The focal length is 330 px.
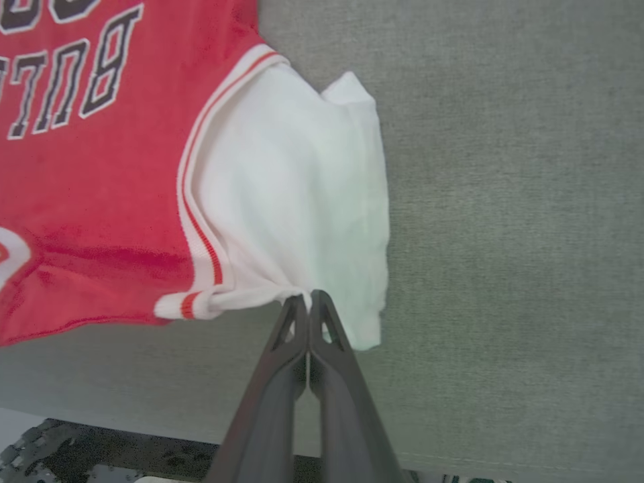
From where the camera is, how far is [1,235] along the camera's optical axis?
0.178 meters

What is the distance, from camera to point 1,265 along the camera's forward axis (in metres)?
0.166

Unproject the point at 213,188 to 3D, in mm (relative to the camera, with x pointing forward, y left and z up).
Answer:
(139, 46, 22)

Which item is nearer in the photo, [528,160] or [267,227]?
[267,227]

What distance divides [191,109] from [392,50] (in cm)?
10.5

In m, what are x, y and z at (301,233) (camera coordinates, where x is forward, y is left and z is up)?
(0.126, 0.008, 0.003)

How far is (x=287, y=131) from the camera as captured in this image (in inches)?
5.50

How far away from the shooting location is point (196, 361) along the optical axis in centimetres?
18.1

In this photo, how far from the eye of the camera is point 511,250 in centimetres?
15.8

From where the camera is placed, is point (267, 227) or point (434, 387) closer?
point (267, 227)

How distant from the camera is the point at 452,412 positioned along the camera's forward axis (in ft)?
0.522

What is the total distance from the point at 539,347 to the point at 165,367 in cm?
19.7

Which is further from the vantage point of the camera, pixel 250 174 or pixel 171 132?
pixel 171 132

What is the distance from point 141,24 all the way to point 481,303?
237 mm

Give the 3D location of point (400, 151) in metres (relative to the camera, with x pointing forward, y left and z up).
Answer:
(0.168, -0.038, 0.044)

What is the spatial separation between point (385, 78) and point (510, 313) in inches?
5.05

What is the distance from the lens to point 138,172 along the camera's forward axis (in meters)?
0.176

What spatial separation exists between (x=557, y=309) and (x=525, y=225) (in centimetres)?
4.1

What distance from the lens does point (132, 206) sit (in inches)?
6.84

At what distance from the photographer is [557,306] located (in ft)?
0.505

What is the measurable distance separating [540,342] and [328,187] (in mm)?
122
